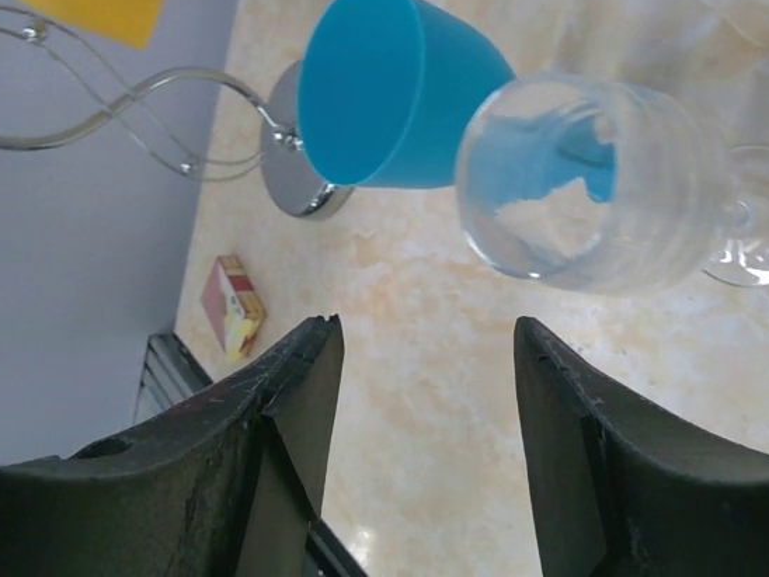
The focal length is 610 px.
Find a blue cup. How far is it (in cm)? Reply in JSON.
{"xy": [402, 68], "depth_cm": 28.7}
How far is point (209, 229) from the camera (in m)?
0.710
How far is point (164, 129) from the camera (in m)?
0.740
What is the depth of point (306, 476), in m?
0.108
